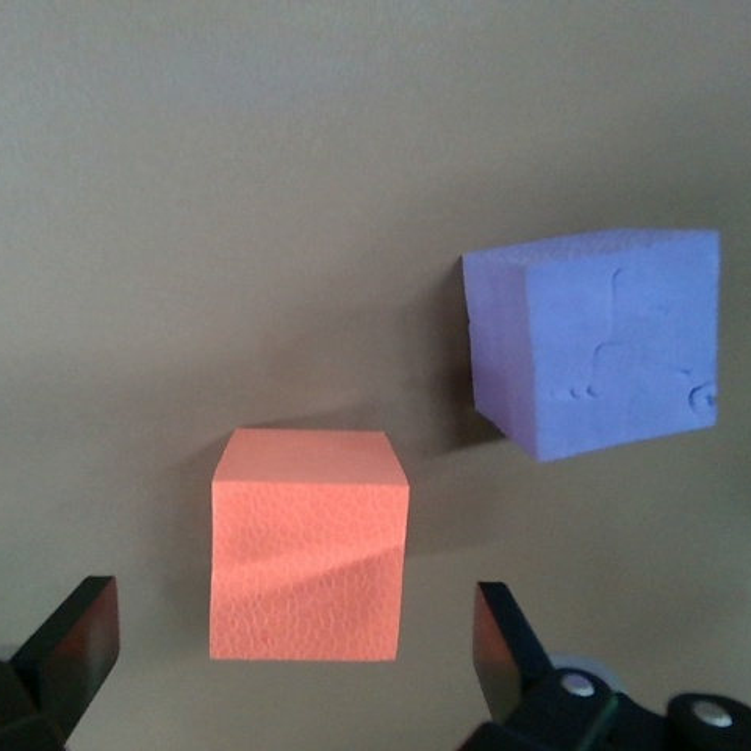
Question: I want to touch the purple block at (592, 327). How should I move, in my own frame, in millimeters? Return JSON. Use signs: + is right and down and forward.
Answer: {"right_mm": 85, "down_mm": -77, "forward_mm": 18}

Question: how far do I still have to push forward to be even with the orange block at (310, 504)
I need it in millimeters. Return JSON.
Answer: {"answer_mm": 12}

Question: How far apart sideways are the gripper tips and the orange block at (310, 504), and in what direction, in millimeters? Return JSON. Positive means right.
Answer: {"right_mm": 3}

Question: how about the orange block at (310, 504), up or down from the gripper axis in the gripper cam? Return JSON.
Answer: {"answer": "up"}

